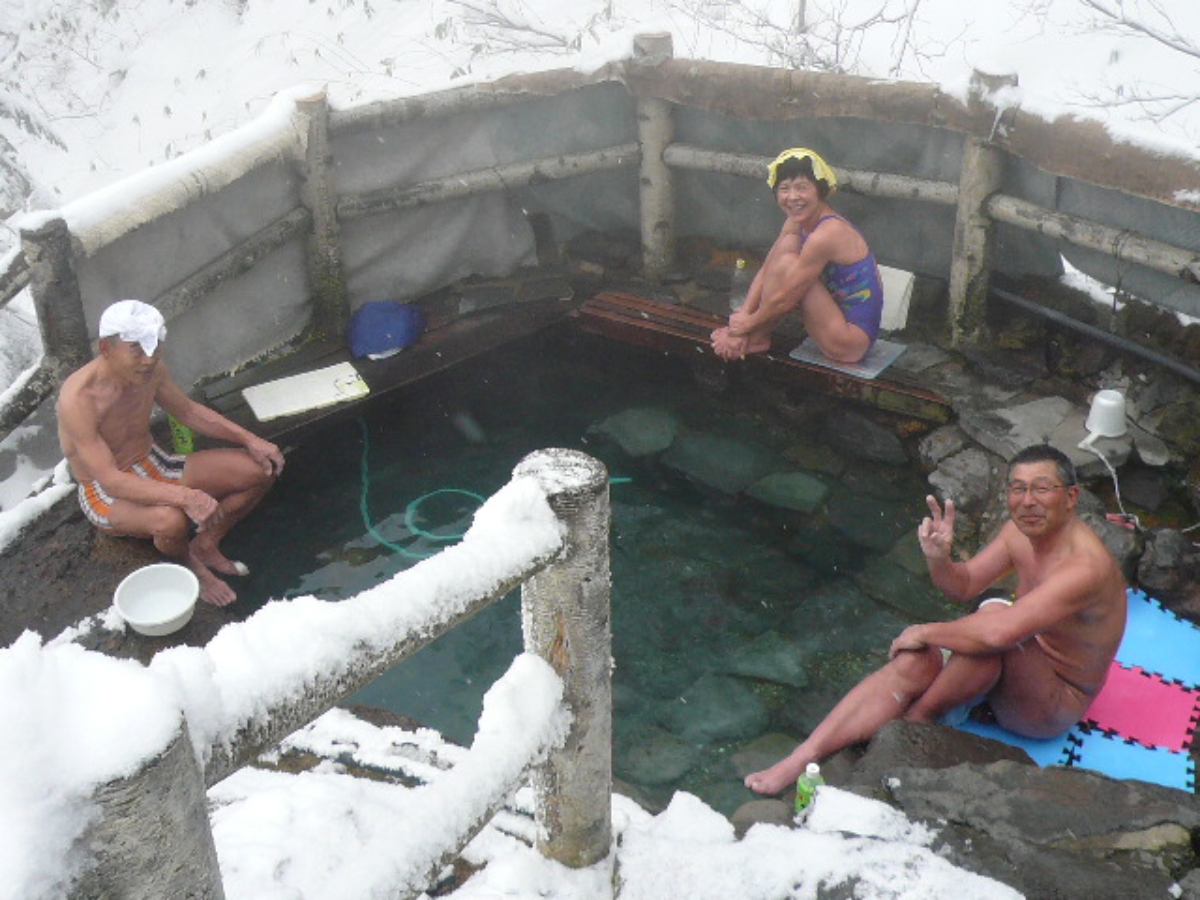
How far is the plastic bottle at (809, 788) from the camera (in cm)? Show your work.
Edge pixels: (818, 764), (794, 811)
Physical size ≈ 18.1 cm
Size in pixels = √((818 - 794)² + (811 - 764)²) = 53 px
Focal length ≈ 1090 px
Distance = focal length · physical size / size in pixels = 1090 · 18.1 / 53 = 372.2 cm
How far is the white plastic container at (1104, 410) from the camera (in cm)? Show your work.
Edge pixels: (1106, 389), (1106, 438)
Physical size ≈ 25.2 cm
Size in pixels = 438 - 389 = 49 px
Distance = focal length · physical size / size in pixels = 1090 · 25.2 / 49 = 560.6 cm
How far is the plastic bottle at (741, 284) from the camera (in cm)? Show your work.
Edge pixels: (742, 258), (734, 311)
Physical size ≈ 36.3 cm
Size in pixels = √((742 - 734)² + (311 - 258)²) = 54 px
Distance = focal length · physical size / size in pixels = 1090 · 36.3 / 54 = 732.7 cm
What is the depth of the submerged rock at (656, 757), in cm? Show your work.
Edge pixels: (615, 757), (697, 757)
Physical size ≈ 35.2 cm
Size in pixels = 697 - 615 = 82 px
Distance = focal length · physical size / size in pixels = 1090 · 35.2 / 82 = 467.9 cm
